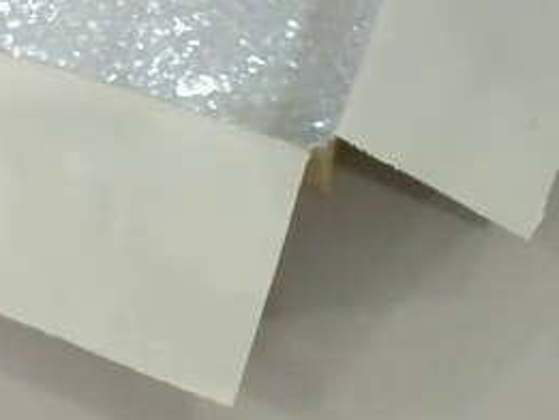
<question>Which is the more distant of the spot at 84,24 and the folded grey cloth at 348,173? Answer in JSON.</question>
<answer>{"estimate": null}</answer>
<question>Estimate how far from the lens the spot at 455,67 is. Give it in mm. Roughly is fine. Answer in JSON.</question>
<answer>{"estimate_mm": 322}</answer>
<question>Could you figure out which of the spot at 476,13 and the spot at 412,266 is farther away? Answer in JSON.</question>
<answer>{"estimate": "spot at 412,266"}</answer>
